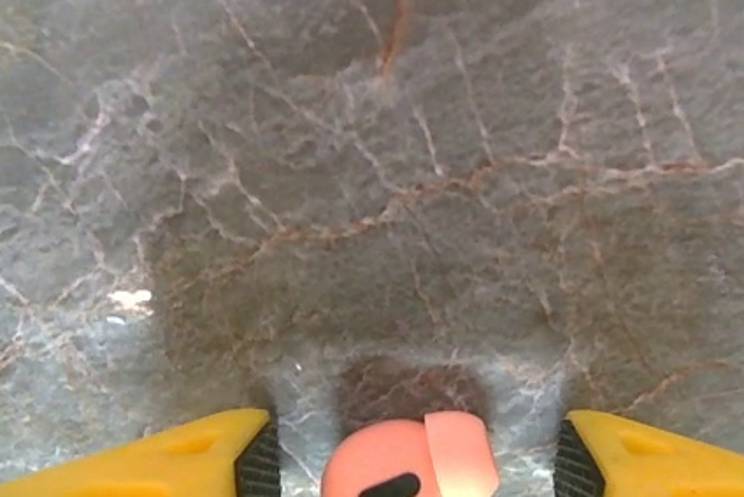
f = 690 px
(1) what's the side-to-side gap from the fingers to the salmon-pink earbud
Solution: 3 mm left
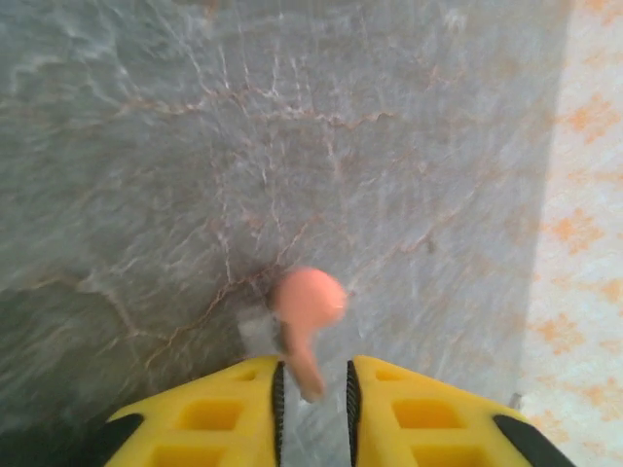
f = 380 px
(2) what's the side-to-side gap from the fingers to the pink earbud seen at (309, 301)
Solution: 2 mm left
